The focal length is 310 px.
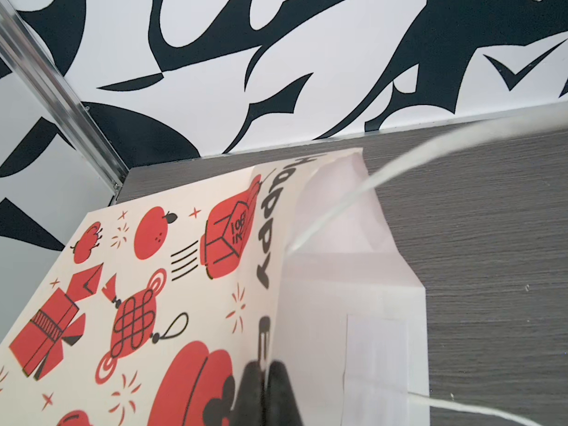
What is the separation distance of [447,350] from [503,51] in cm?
33.7

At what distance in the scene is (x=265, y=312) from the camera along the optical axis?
110 mm

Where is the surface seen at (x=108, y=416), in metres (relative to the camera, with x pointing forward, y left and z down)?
(0.152, 0.089, 0.096)

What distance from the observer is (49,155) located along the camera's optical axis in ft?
1.361

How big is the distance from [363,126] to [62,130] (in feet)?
1.467

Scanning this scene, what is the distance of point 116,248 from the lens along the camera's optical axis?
22.7cm

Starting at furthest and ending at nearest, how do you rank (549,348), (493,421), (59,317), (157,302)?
(549,348) > (493,421) > (59,317) > (157,302)

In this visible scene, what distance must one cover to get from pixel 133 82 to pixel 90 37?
2.66 inches

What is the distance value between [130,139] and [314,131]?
0.297 metres

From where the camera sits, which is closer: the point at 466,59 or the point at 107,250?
the point at 107,250

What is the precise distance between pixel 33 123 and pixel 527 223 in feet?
1.940

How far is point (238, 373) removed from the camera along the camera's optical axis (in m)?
0.126

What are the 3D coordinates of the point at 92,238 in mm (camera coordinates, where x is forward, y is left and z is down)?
(250, 162, 20)

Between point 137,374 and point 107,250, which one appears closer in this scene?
point 137,374

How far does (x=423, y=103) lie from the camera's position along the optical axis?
1.440 ft

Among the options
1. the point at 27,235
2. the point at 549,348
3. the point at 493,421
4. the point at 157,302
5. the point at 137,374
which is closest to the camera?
the point at 137,374

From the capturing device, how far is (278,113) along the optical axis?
1.482ft

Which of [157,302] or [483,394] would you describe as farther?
[483,394]

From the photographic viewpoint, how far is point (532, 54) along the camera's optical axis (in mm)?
391

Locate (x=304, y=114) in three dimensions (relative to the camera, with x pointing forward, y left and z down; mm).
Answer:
(452, -28, -134)

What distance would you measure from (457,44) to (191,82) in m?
0.337

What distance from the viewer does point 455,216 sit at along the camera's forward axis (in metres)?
0.338
